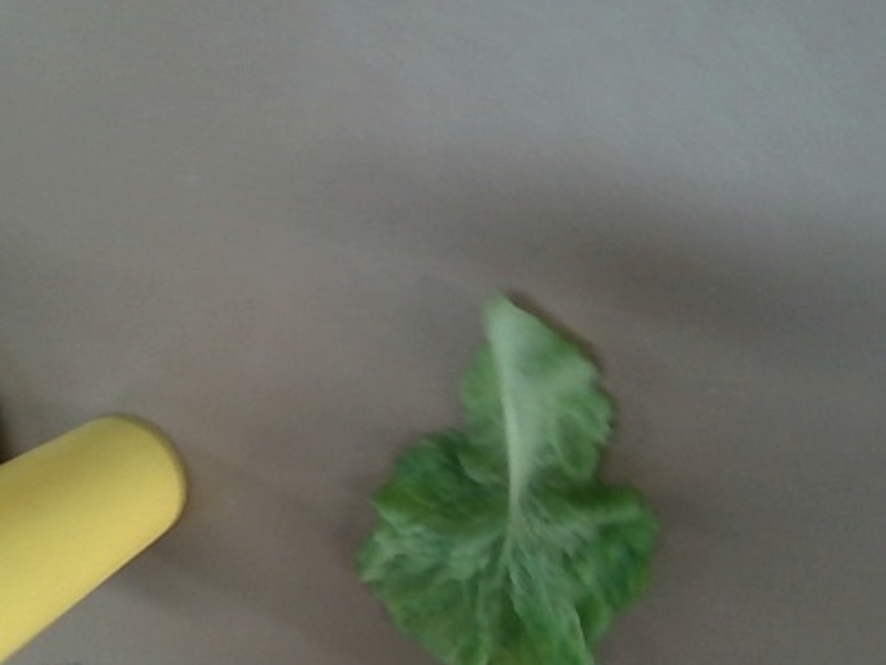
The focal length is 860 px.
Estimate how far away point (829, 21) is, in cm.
28.0
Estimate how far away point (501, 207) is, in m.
0.33
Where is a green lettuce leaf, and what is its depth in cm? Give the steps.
Pixel: (506, 555)
Edges: (415, 446), (644, 584)
Apparent size = sqrt((644 - 415)**2 + (584 - 446)**2) = 267 px
Actual size ~ 11.0 cm
Distance from the camera = focal length * actual size / apparent size = 860 * 11.0 / 267 = 35.4 cm
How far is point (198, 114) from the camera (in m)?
0.35
